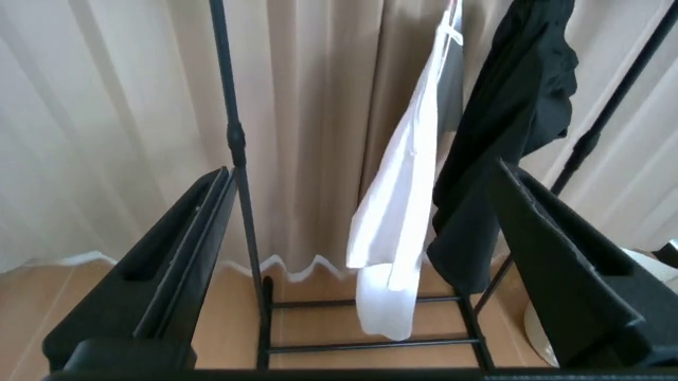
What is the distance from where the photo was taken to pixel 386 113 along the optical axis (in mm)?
925

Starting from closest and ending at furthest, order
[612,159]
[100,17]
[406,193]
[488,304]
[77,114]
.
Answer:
[406,193]
[100,17]
[77,114]
[612,159]
[488,304]

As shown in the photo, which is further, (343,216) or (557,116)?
(343,216)

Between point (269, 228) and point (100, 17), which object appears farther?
point (269, 228)

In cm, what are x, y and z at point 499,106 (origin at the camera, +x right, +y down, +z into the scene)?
(25.1, -12.7, 52.8)

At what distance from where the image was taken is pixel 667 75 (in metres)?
0.882

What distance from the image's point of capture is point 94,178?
42.06 inches

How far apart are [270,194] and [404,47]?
2.087 ft

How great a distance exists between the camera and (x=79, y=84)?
0.839m

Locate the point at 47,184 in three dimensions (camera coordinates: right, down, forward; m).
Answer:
(-0.913, -0.012, 1.076)

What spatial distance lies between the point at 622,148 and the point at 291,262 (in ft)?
3.918

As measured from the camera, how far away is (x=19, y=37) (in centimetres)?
75.8

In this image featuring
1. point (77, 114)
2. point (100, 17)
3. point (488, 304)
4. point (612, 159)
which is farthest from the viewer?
point (488, 304)

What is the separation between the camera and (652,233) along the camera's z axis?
4.661 feet

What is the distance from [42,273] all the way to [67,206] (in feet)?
1.496

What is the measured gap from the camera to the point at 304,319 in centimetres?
132.0

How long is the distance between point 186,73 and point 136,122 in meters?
0.223

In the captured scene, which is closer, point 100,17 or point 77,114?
point 100,17

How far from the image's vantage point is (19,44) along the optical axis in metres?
0.769

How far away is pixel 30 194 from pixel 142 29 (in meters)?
0.758

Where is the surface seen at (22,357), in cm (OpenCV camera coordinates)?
(-104.0, 56.1, 113.1)

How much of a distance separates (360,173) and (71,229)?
3.524ft

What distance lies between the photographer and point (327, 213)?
124.6 centimetres
